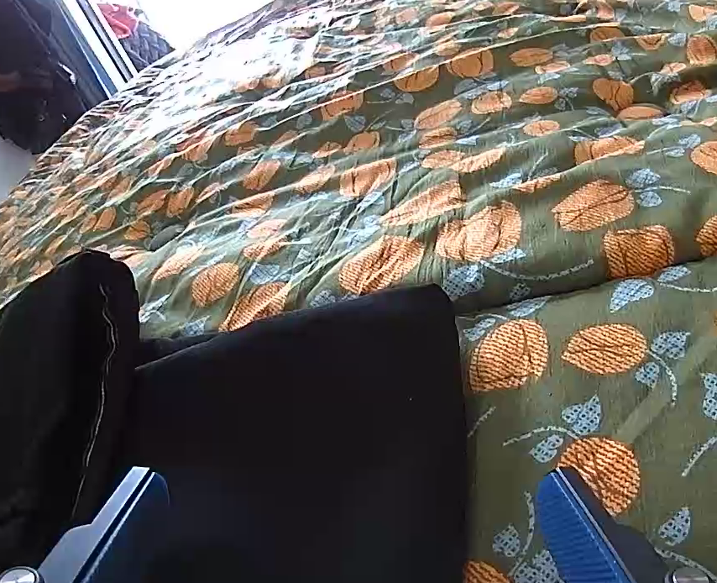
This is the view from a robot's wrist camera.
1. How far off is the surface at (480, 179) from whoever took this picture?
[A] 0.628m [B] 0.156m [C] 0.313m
[C]
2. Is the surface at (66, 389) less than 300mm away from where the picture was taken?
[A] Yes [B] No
[A]
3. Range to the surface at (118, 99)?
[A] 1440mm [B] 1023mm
[A]
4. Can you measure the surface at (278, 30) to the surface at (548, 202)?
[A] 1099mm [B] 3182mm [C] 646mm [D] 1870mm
[A]
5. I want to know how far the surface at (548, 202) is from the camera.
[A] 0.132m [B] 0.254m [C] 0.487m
[B]
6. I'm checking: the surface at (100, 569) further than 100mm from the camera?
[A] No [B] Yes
[A]
